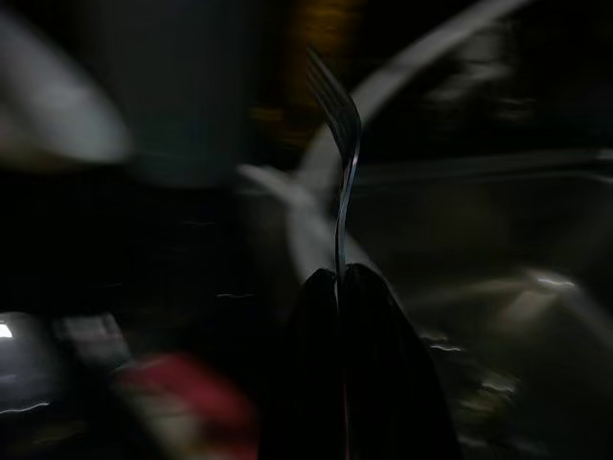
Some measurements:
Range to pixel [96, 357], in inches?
6.4 in
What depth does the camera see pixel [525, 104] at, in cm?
46.0 cm
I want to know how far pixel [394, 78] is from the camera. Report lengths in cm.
27.0 cm
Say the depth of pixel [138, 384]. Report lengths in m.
0.159 m
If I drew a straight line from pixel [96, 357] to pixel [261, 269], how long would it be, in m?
0.110 m
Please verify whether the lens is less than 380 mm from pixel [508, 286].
no
